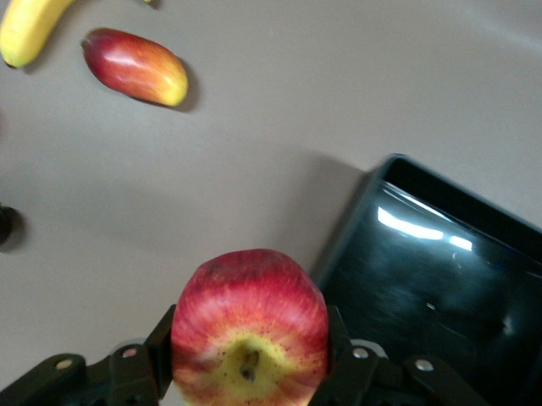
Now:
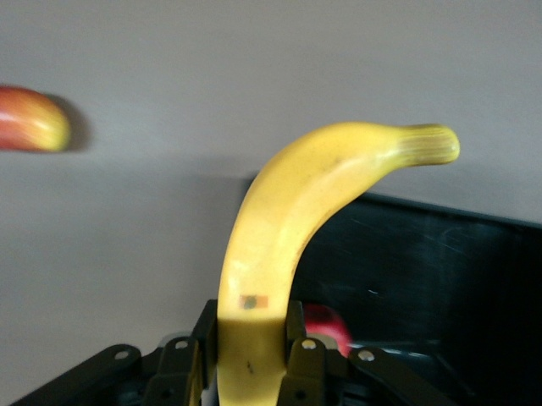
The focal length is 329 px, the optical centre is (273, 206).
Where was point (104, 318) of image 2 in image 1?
[159, 266]
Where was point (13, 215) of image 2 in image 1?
[109, 152]
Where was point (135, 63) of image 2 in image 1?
[257, 47]
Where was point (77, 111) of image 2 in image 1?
[194, 76]
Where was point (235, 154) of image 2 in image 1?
[322, 150]
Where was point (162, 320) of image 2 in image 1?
hidden
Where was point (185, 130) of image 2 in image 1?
[284, 118]
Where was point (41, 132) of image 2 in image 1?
[166, 85]
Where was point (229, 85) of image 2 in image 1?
[334, 89]
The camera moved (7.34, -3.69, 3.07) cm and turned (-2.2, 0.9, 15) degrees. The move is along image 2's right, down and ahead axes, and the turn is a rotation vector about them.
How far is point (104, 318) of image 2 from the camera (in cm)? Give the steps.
Same point in image 1: (159, 266)
Lens distortion: small
With the camera's turn undone = (159, 266) rotated by (2.2, -0.9, -15) degrees = (172, 281)
Shift in x = 172 - 104 = 68 px
Pixels from centre = 172 - 273 = -101 px
Depth = (focal length · move right - pixels from centre · move ahead) / shift = (329 · 7.34 - (-101) · 3.07) / 68 = (2414.86 - (-310.07)) / 68 = 2724.93 / 68 = 40.1 cm
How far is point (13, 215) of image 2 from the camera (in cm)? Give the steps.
Same point in image 1: (109, 152)
Lens distortion: small
With the camera's turn undone = (109, 152) rotated by (2.2, -0.9, -15) degrees = (92, 184)
Shift in x = 92 - 13 = 79 px
Pixels from centre = 92 - 273 = -181 px
Depth = (focal length · move right - pixels from centre · move ahead) / shift = (329 · 7.34 - (-181) · 3.07) / 79 = (2414.86 - (-555.67)) / 79 = 2970.53 / 79 = 37.6 cm
